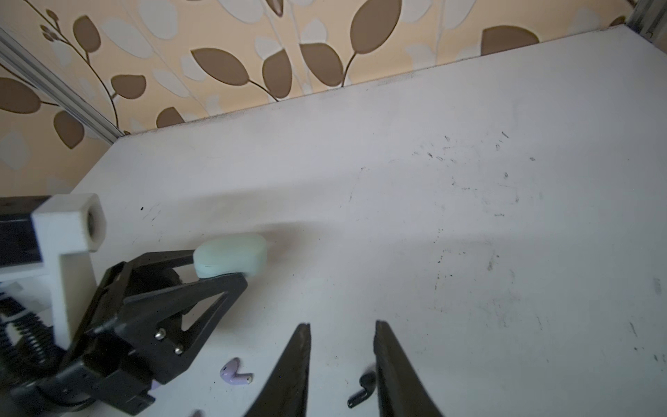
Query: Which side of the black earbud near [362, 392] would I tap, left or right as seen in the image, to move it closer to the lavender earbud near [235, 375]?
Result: right
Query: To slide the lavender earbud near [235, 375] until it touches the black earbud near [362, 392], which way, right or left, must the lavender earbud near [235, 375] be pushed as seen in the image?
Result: right
